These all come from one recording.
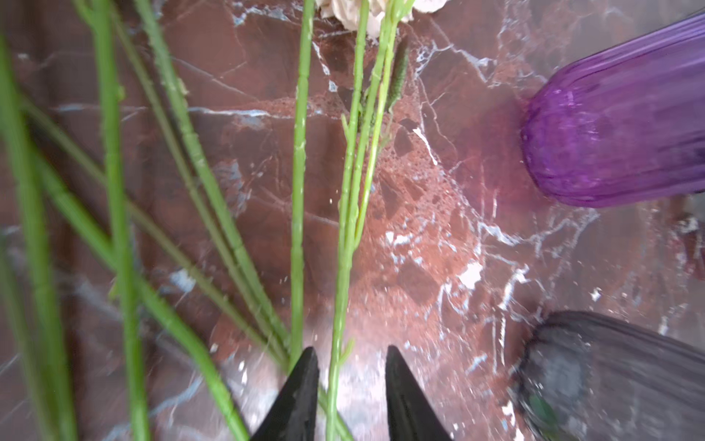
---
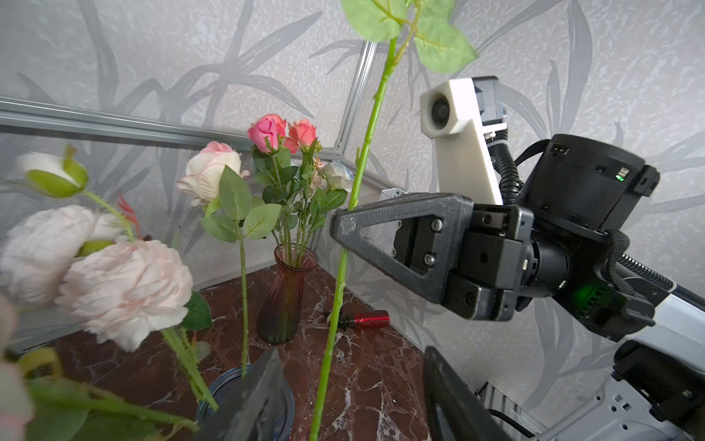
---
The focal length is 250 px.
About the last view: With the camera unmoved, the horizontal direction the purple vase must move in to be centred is right.
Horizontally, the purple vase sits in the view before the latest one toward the right.
